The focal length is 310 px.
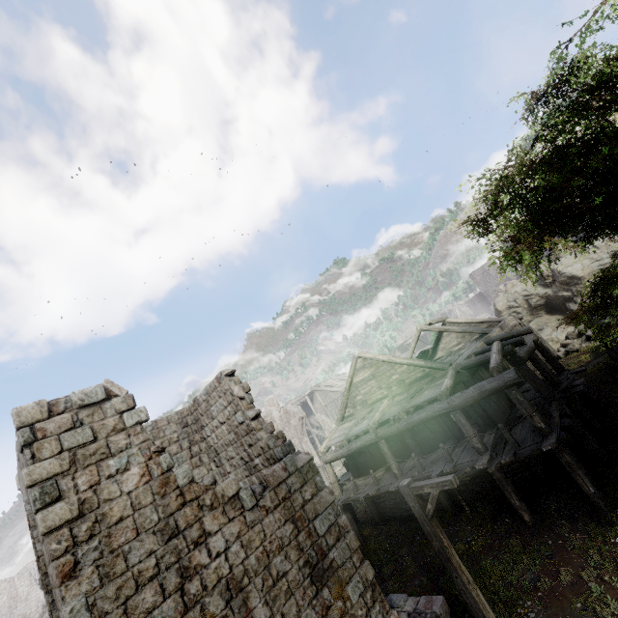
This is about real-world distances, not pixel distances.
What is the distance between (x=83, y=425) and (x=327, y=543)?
22.0 ft

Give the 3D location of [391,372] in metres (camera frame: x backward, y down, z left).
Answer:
(-17.08, 3.50, -4.56)

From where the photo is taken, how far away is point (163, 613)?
18.9ft

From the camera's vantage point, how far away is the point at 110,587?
219 inches

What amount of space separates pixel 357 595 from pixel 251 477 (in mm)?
4770

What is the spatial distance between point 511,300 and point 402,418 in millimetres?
26847

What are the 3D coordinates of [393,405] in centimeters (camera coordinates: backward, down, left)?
(-1605, 499, -439)

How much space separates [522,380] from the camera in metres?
11.1

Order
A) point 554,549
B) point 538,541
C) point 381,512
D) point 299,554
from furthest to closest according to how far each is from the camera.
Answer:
point 381,512
point 538,541
point 554,549
point 299,554

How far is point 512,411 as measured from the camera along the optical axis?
14.3m

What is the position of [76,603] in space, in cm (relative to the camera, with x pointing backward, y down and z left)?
(-521, 496, 392)

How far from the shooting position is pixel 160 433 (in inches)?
490

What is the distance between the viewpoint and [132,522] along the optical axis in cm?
621

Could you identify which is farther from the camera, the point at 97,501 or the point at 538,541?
the point at 538,541

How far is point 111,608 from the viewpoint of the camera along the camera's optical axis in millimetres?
5418

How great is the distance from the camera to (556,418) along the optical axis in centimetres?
1115

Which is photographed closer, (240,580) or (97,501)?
(97,501)

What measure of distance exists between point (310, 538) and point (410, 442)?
9698 millimetres

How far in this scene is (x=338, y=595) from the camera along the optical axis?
763 cm

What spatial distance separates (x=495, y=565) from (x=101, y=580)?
37.9 feet

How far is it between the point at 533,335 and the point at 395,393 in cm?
774

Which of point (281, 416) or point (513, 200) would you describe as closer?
point (513, 200)

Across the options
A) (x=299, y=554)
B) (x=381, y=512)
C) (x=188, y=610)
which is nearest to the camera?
(x=188, y=610)
